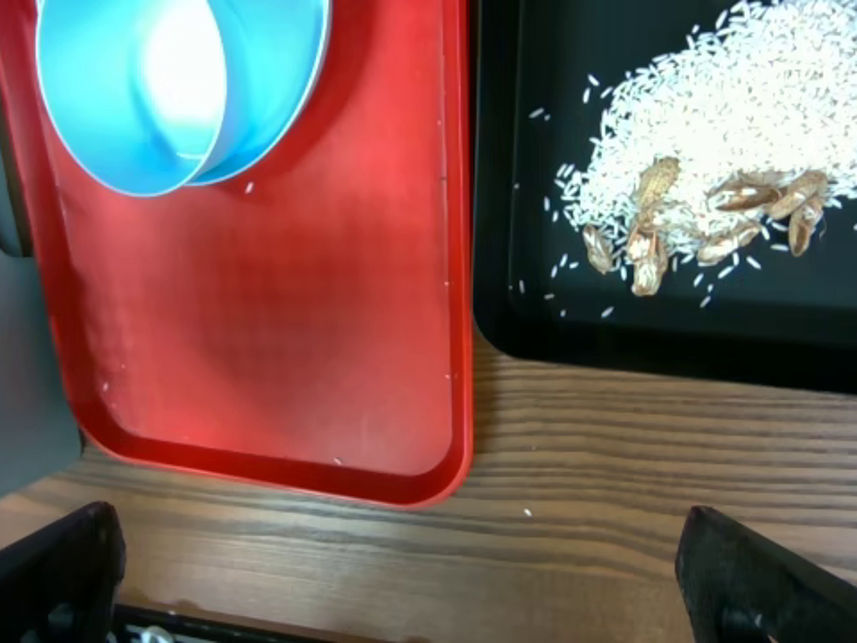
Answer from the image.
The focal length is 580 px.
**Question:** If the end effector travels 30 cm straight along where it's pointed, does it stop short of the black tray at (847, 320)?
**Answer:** Nope.

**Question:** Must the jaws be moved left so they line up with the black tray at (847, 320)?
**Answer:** Nope.

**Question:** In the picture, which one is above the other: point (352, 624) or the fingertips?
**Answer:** The fingertips.

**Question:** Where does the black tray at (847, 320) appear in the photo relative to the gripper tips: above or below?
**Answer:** Above.

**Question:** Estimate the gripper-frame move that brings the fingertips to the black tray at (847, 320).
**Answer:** Right 19.5 cm; down 3.3 cm; forward 15.8 cm.

